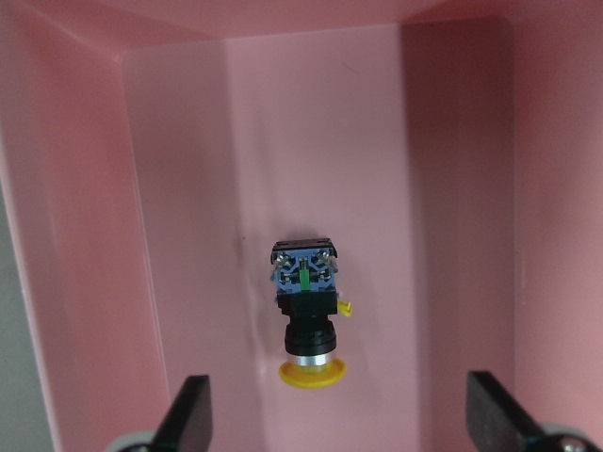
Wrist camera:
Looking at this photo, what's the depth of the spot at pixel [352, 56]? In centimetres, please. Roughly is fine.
24
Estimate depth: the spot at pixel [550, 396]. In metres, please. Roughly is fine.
0.24
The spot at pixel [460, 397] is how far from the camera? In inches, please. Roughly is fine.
11
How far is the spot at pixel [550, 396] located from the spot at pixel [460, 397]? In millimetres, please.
52
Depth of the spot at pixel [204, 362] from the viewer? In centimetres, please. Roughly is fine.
27
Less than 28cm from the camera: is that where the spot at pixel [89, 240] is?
Yep.
